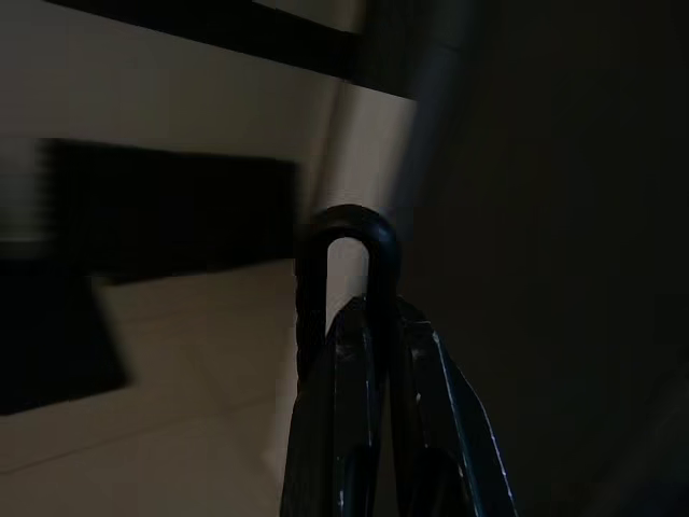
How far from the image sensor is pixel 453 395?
0.236 feet

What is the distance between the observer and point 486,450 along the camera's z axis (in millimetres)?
66

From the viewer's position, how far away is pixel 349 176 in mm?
761

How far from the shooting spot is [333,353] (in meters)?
0.079

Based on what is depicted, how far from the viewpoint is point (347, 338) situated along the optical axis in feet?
0.273

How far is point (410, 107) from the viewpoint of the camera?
2.288 ft

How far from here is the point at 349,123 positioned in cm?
75.6

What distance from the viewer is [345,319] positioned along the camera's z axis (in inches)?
3.54

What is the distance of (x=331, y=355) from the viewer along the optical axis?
79 millimetres
